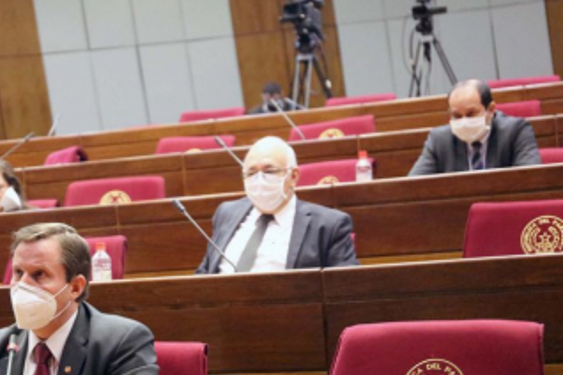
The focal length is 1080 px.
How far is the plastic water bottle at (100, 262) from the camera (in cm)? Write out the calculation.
Edge pixels: (100, 242), (102, 282)
Real size ≈ 15.8 cm
Size in pixels = √((102 - 100)² + (282 - 242)²) = 40 px
Distance from the camera = focal length · real size / size in pixels = 1080 · 15.8 / 40 = 426.6 cm
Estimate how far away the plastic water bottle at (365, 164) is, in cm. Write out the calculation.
Edge pixels: (364, 150), (364, 182)
Real size ≈ 16.0 cm
Size in pixels = 182 - 150 = 32 px
Distance from the camera = focal length · real size / size in pixels = 1080 · 16.0 / 32 = 540.0 cm
